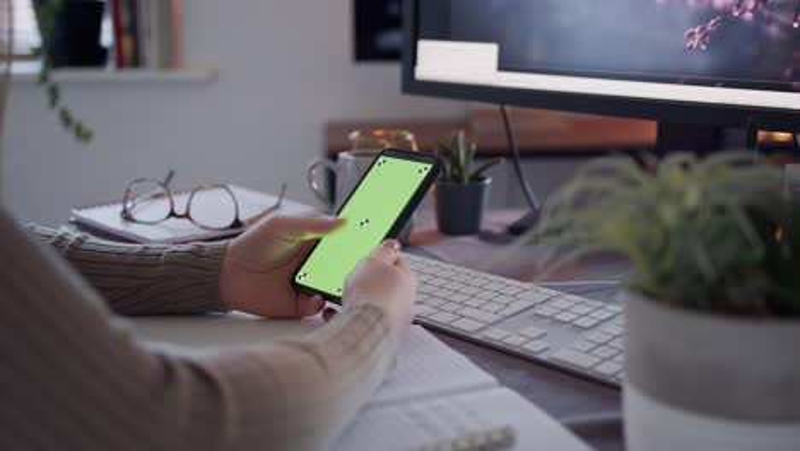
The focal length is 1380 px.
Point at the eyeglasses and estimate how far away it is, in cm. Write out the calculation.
Position in the image: (197, 204)
Edge pixels: (123, 199), (279, 207)
Size in the image = √((279 − 123)² + (207 − 199)²) = 156 px
Real size ≈ 17.0 cm
Depth = focal length × real size / size in the image = 1380 × 17.0 / 156 = 150.4 cm
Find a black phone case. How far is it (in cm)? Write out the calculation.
Position in the image: (400, 216)
Edge pixels: (306, 292), (429, 154)
Size in the image = √((429 − 306)² + (292 − 154)²) = 185 px
Real size ≈ 15.4 cm
Depth = focal length × real size / size in the image = 1380 × 15.4 / 185 = 114.9 cm
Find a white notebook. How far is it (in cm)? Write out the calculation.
Position in the image: (182, 226)
Edge pixels: (74, 221), (311, 207)
Size in the image = √((311 − 74)² + (221 − 207)²) = 237 px
Real size ≈ 24.5 cm
Depth = focal length × real size / size in the image = 1380 × 24.5 / 237 = 142.7 cm
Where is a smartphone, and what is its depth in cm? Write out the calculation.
Position in the image: (368, 219)
Edge pixels: (308, 292), (423, 154)
Size in the image = √((423 − 308)² + (292 − 154)²) = 180 px
Real size ≈ 15.2 cm
Depth = focal length × real size / size in the image = 1380 × 15.2 / 180 = 116.5 cm
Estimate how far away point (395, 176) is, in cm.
119.9
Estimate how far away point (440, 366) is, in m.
1.03
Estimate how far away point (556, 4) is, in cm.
133.7
